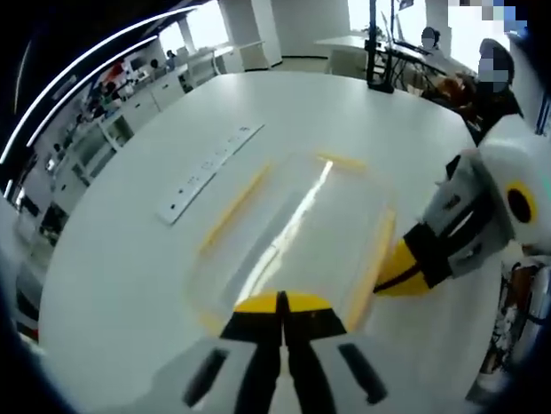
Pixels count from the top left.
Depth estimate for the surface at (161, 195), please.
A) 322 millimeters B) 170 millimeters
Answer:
A
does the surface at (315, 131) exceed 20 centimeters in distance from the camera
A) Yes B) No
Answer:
A
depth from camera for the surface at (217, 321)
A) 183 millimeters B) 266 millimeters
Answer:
A
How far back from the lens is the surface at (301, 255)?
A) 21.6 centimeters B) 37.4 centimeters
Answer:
A
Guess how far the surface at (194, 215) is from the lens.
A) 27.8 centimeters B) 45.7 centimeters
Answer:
A
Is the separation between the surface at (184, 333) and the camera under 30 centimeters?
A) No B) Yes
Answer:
B
